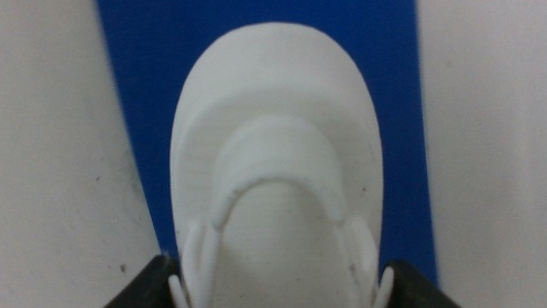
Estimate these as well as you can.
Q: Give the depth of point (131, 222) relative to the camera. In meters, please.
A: Depth: 0.186 m.
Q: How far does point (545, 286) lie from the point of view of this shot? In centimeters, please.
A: 20.4 cm from the camera.
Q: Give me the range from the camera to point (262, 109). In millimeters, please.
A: The camera is 123 mm from point (262, 109).
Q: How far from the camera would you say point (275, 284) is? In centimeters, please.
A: Roughly 11.5 cm.
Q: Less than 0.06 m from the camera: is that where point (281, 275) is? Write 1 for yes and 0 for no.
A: 0
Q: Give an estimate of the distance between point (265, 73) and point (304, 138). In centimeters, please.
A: About 2.1 cm apart.
